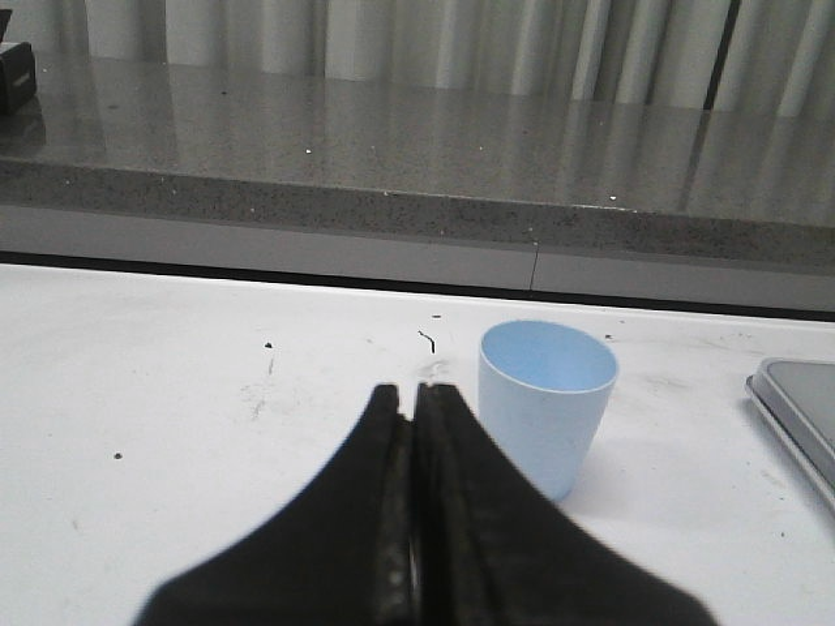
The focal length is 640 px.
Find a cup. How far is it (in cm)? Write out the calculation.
Location: (547, 403)
Edge pixels: (479, 379), (597, 428)
Span in pixels = √((597 − 479)² + (428 − 379)²) = 128 px
True span ≈ 6.7 cm
Depth = focal length × true span / span in pixels = 640 × 6.7 / 128 = 33.5 cm
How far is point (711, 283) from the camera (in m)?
0.590
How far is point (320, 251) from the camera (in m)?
0.584
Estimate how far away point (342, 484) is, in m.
0.083
